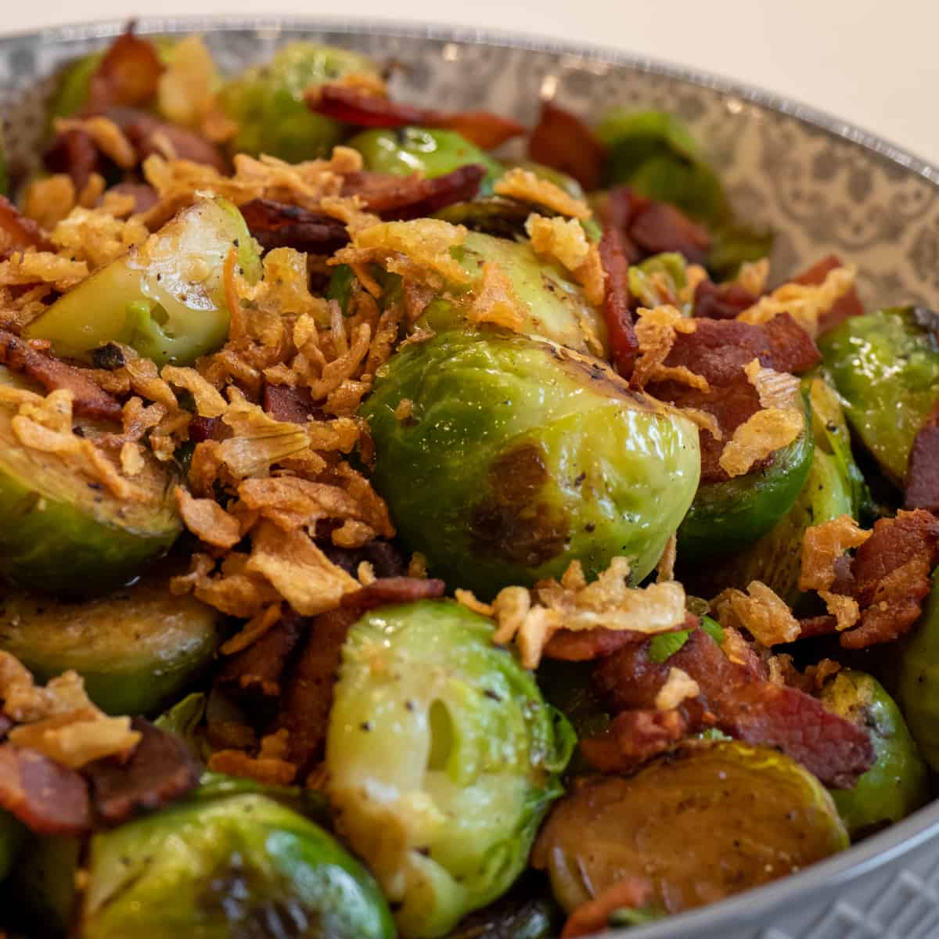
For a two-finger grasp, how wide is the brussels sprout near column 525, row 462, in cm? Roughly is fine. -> About 3 cm across.
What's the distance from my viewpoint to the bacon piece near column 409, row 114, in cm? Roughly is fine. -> Somewhere near 24 cm.
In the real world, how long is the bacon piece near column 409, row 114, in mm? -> around 31 mm
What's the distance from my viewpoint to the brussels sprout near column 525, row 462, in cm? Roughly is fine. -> That's 18 cm.
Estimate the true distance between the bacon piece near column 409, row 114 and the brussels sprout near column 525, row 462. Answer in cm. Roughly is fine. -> 8 cm
